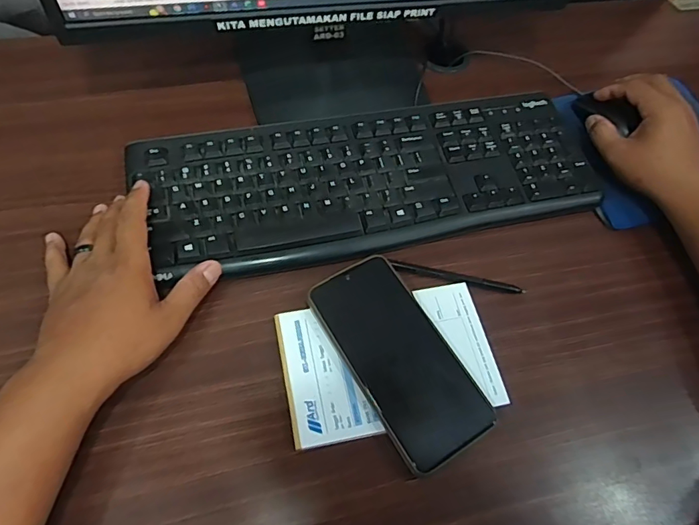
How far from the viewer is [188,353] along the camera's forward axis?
37.2 centimetres

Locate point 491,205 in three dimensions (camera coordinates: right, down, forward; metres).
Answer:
(0.133, -0.053, 0.446)

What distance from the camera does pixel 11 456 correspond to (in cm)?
27.4

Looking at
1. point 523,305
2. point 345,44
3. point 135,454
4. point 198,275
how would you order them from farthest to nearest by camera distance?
point 345,44, point 523,305, point 198,275, point 135,454

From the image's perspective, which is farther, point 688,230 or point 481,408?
point 688,230

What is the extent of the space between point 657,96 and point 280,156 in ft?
1.197

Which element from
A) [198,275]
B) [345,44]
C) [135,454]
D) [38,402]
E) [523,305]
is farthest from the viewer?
[345,44]

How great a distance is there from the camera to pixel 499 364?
0.393 metres

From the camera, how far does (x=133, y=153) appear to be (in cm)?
43.7

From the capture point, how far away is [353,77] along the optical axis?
52.3cm

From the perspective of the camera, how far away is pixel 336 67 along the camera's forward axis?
0.519m

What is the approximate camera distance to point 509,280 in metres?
0.424

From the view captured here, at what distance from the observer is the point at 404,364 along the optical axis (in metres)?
0.369

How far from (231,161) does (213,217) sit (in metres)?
0.062

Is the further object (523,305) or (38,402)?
(523,305)

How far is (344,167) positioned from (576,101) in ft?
0.955

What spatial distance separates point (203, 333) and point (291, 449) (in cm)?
11.6

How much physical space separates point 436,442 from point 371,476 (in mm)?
53

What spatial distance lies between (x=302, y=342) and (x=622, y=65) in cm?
58.6

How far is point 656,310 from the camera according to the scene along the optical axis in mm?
426

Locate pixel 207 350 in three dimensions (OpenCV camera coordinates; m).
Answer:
(-0.112, 0.069, 0.373)

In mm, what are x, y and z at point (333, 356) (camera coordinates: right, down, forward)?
(-12, 74, 373)

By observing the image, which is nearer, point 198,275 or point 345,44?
point 198,275
